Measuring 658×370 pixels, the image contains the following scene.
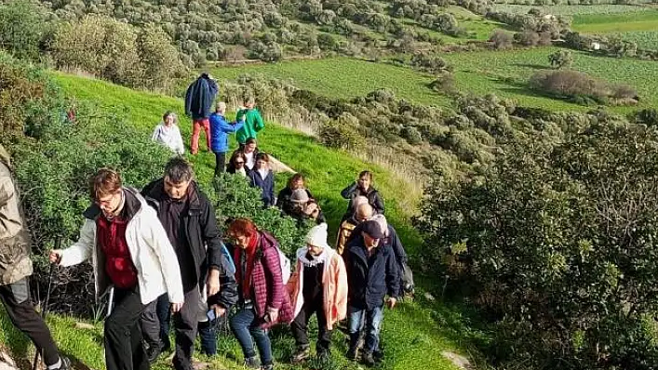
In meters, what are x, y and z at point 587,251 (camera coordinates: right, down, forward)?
(3.64, 0.93, 9.51)

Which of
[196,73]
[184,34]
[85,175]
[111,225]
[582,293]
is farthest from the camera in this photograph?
[184,34]

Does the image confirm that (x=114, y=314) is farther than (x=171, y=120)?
No

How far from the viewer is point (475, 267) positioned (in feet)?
36.9

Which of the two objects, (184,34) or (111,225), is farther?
(184,34)

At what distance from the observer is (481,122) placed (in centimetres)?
4412

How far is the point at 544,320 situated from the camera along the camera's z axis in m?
10.0

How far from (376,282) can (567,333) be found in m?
4.23

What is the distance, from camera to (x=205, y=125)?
43.5 ft

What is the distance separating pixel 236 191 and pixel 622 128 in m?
7.53

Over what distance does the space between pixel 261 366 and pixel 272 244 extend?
1.37 meters

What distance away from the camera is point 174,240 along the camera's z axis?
16.0 feet

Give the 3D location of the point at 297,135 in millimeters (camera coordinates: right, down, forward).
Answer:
(-881, -1367, 17450)

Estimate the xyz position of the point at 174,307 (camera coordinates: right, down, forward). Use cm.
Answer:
(-113, 89, 463)

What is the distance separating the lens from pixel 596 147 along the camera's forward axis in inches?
445

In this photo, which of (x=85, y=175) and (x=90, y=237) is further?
(x=85, y=175)

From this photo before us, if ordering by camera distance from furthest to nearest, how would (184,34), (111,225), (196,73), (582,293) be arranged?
(184,34) → (196,73) → (582,293) → (111,225)

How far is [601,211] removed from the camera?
10536 mm

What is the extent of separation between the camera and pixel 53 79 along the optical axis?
41.0ft

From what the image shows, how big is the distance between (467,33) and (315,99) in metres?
41.2

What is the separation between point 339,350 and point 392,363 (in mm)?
666

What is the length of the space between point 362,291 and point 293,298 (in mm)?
951

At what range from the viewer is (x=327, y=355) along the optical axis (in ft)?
23.3
